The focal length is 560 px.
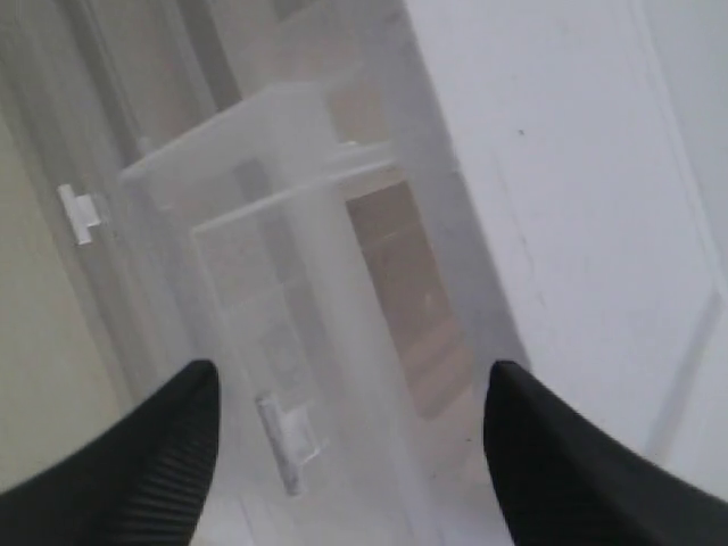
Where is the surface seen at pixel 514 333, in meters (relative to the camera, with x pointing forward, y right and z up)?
(0.145, 0.039, -0.022)

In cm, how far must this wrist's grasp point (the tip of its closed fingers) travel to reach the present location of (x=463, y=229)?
5.0

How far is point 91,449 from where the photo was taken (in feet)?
0.266

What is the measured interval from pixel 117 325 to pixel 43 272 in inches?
1.69

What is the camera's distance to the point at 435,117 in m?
0.135

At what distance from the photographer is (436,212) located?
14.5 cm

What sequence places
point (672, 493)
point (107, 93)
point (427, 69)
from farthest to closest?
point (107, 93) > point (427, 69) > point (672, 493)

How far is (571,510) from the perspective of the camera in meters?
0.079

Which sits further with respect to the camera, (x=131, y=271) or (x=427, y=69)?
(x=131, y=271)

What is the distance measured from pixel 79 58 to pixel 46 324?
126 mm

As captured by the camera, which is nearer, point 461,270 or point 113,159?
point 461,270

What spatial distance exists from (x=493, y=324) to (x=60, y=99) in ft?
0.785

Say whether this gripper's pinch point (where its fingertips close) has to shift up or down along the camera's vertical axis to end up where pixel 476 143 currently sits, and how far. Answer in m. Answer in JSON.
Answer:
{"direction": "up", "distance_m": 0.059}

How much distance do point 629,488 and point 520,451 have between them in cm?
2.8

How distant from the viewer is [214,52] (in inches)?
8.12

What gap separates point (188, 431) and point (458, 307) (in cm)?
8.0

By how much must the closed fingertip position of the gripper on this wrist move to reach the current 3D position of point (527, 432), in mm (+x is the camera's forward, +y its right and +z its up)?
(-25, 28, 1)

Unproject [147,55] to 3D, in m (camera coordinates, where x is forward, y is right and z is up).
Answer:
(0.229, -0.087, 0.079)

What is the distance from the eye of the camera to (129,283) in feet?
0.912

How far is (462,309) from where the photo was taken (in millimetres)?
151

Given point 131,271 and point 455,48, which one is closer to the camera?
point 455,48

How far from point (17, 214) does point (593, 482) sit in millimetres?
282

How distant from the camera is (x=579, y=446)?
0.274 feet

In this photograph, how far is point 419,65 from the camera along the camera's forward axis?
0.439 ft

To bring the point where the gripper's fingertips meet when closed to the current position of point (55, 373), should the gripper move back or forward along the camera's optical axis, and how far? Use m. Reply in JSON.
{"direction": "forward", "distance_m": 0.150}

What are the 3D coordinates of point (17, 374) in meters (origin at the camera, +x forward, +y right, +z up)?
(0.259, -0.157, -0.057)

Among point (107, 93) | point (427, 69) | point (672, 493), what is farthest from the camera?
point (107, 93)
